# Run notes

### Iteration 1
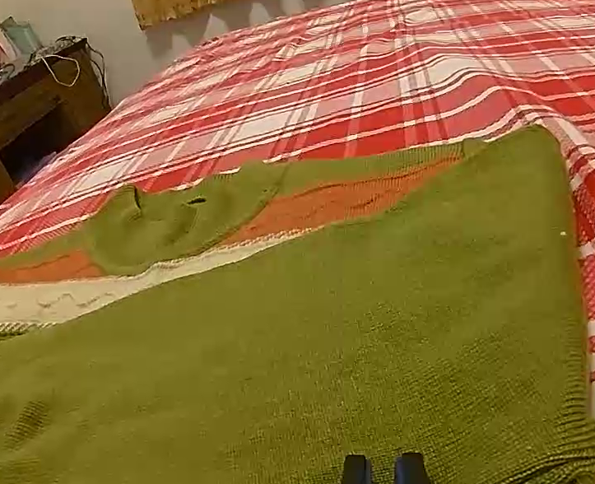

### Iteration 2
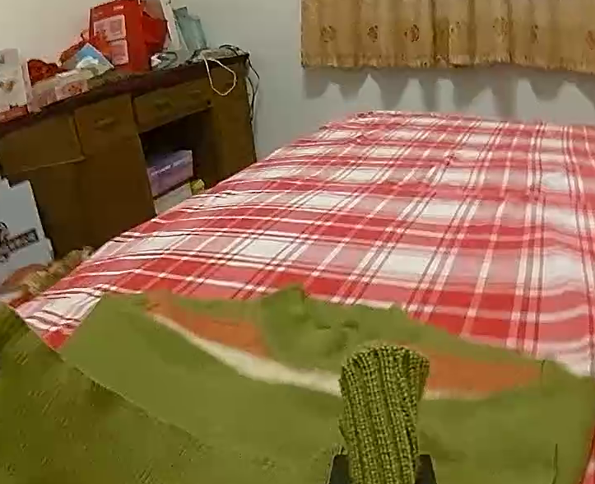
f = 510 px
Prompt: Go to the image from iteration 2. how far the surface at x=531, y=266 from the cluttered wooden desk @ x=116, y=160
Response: 159.7 cm.

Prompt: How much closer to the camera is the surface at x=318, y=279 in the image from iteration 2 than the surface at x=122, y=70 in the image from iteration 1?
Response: 171.7 cm.


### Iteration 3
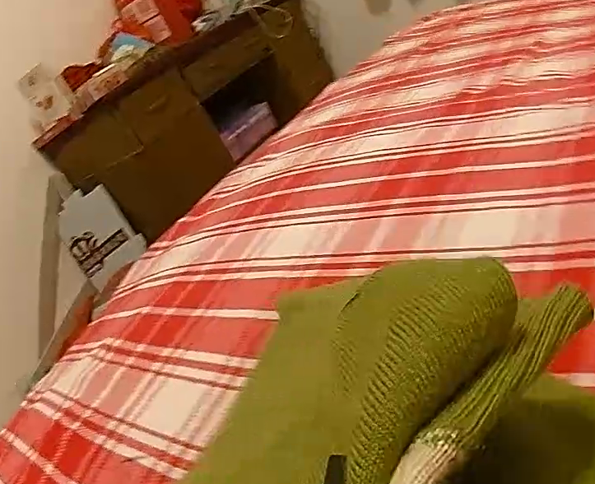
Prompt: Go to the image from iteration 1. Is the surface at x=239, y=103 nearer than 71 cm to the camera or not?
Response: Yes.

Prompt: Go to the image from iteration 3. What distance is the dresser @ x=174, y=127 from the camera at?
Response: 164.8 cm.

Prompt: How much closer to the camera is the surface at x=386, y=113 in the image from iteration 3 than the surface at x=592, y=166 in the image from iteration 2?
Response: 20.3 cm.

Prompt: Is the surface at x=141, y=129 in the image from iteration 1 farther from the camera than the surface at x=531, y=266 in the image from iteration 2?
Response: Yes.

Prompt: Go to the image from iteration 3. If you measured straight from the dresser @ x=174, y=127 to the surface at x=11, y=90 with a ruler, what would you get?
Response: 76.2 cm.

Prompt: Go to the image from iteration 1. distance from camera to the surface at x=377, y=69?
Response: 45.3 cm.

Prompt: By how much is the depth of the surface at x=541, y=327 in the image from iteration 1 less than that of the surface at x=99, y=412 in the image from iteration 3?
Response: 22.1 cm.

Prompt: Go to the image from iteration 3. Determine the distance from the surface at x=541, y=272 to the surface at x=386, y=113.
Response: 38.2 cm.

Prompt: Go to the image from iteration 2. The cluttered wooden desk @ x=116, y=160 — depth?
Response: 175.1 cm.

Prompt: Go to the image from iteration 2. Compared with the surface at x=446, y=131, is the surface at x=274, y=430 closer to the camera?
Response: Yes.

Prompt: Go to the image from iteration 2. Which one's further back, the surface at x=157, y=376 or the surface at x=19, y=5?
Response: The surface at x=19, y=5.

